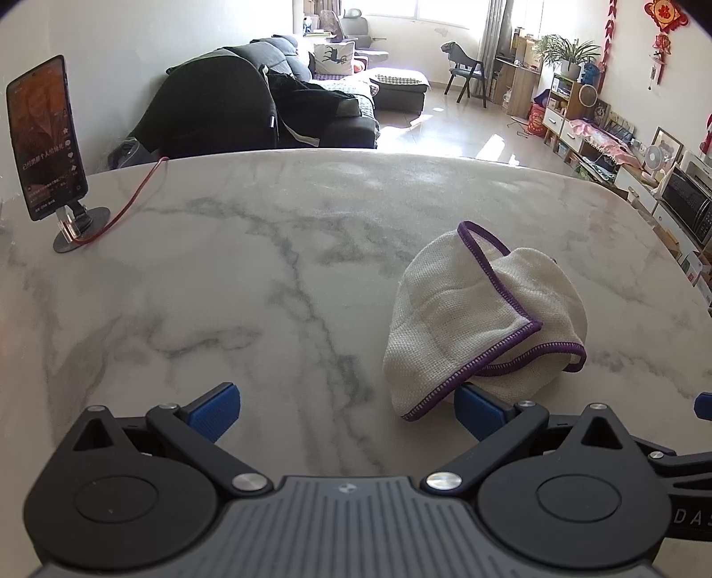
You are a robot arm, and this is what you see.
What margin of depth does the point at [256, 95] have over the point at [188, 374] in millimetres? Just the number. 641
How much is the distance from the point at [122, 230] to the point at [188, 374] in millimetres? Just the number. 206
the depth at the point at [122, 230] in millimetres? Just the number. 279
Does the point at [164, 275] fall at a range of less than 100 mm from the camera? no
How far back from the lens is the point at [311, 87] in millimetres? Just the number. 1079
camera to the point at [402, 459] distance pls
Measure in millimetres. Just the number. 153
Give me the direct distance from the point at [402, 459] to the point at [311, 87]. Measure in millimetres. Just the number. 1321
